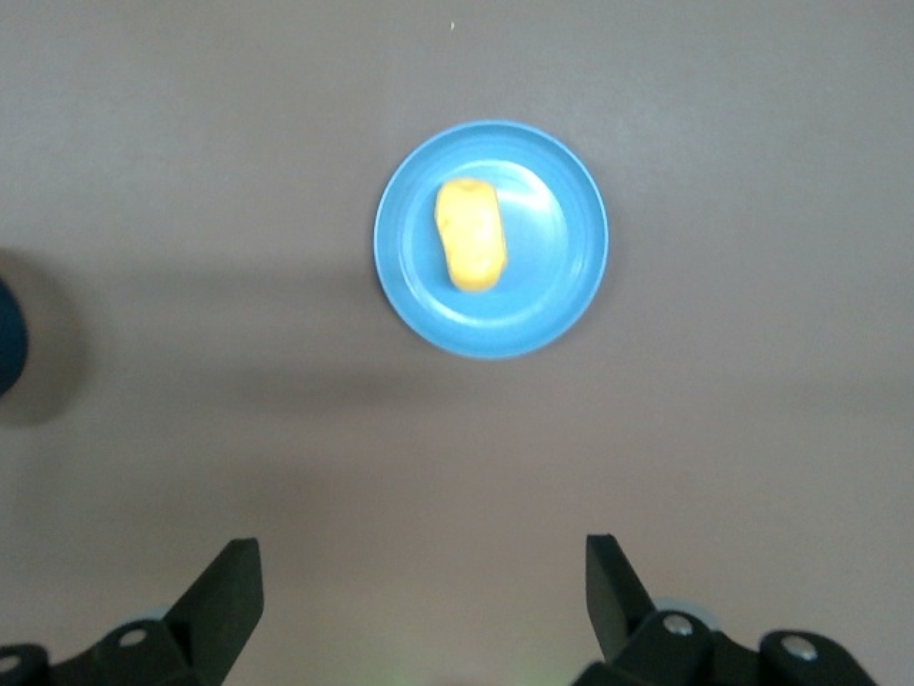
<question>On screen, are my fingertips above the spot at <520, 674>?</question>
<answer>Yes</answer>
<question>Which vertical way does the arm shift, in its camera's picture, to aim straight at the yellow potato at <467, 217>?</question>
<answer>Up</answer>
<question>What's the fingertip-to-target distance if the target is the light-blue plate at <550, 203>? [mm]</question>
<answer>366 mm</answer>
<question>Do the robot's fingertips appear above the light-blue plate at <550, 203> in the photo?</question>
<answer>No</answer>
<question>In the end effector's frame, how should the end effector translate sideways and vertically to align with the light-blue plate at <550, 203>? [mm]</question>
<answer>Right by 91 mm, up by 144 mm</answer>
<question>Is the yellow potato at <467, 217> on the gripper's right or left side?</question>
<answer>Right</answer>
